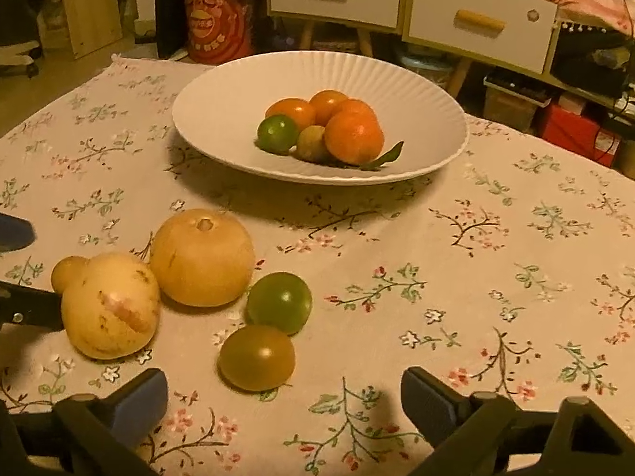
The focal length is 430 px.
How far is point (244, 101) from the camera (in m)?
0.33
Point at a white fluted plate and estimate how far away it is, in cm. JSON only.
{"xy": [218, 114], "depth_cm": 30.6}
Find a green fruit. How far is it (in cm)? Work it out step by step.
Position in the image: (279, 301)
Opposite edges: (250, 291), (310, 310)
Size in pixels = √((310 − 250)² + (310 − 291)²) = 63 px
Physical size ≈ 2.9 cm
Distance from the camera = focal length × physical size ÷ size in pixels = 430 × 2.9 ÷ 63 = 19.8 cm
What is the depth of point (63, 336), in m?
0.20
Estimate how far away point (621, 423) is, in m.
0.15
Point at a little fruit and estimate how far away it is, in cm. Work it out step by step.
Position in the image: (202, 256)
Opposite edges: (150, 251), (254, 266)
Size in pixels = √((254 − 150)² + (266 − 251)²) = 105 px
Physical size ≈ 5.0 cm
Distance from the camera = focal length × physical size ÷ size in pixels = 430 × 5.0 ÷ 105 = 20.5 cm
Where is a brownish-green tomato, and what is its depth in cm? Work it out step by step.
Position in the image: (257, 361)
Opposite edges: (219, 358), (295, 358)
Size in pixels = 295 − 219 = 76 px
Physical size ≈ 3.2 cm
Distance from the camera = focal length × physical size ÷ size in pixels = 430 × 3.2 ÷ 76 = 18.1 cm
